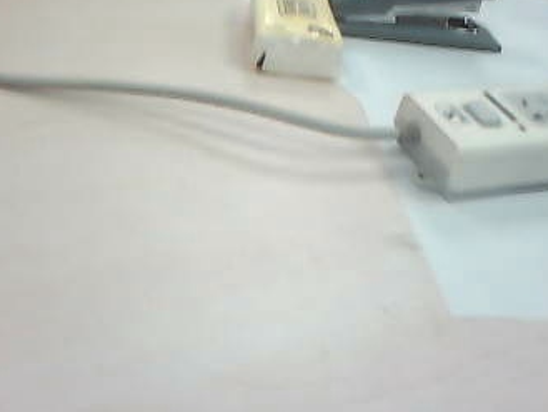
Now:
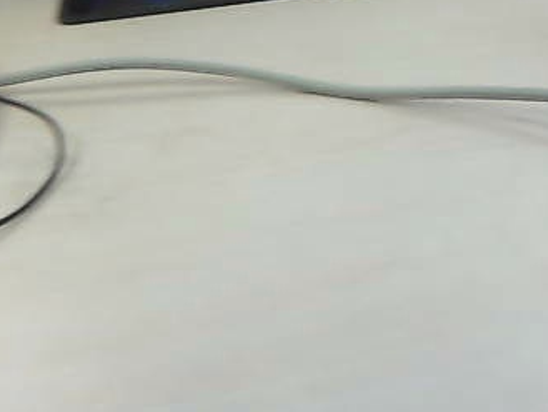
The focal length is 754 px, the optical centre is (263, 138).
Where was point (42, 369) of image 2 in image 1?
out of view
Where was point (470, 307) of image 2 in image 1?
[80, 292]
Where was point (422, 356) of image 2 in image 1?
[25, 342]
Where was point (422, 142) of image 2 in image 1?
[57, 133]
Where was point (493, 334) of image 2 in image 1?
[98, 316]
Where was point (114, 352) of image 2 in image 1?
out of view
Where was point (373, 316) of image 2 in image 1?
out of view
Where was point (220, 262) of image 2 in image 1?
out of view
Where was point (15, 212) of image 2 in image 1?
out of view
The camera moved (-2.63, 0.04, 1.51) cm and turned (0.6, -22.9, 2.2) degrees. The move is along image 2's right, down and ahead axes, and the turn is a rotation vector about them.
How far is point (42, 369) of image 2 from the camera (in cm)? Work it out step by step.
In image 1: out of view, so can't triangulate
Estimated depth ≈ 28.1 cm
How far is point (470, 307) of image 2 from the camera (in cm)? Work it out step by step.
In image 1: (80, 292)
Lens distortion: small
Without the rotation = (80, 292) rotated by (-0.6, 22.9, -2.2) degrees = (392, 299)
Disparity in x = 392 - 470 = -78 px
Pixels from centre = 392 - 263 = 129 px
Depth = (focal length * move right - pixels from centre * move ahead) / disparity = (754 * (-2.63) - 129 * 1.51) / (-78) = (-1983.02 - 194.79) / (-78) = -2177.81 / (-78) = 27.9 cm
